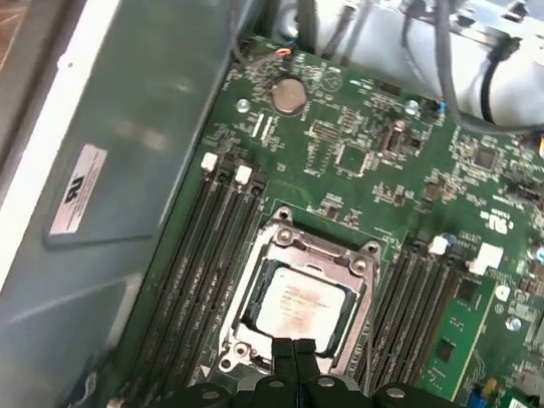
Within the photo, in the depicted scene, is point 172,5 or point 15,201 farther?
point 172,5

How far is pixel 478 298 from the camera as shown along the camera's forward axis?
206 millimetres

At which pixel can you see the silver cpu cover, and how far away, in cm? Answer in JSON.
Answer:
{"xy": [319, 255], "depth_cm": 22.9}

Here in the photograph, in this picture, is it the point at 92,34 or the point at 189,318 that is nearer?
the point at 92,34

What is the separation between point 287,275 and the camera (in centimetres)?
22.6

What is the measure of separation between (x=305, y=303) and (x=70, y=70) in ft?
0.570

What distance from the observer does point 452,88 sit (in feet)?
0.664

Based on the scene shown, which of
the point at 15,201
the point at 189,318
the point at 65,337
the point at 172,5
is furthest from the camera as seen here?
the point at 189,318

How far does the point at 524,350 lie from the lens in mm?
232

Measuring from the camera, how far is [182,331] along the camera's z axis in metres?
0.231

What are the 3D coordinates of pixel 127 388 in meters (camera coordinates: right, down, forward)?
(-0.083, 0.107, 0.228)

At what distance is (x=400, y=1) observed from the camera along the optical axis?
252mm

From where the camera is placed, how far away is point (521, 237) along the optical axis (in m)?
0.235

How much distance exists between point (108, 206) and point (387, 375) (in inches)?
7.08

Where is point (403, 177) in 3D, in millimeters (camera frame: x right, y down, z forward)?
(78, -16, 237)

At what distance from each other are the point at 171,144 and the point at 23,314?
0.103m

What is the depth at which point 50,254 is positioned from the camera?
0.125 metres

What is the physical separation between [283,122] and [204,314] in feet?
0.400
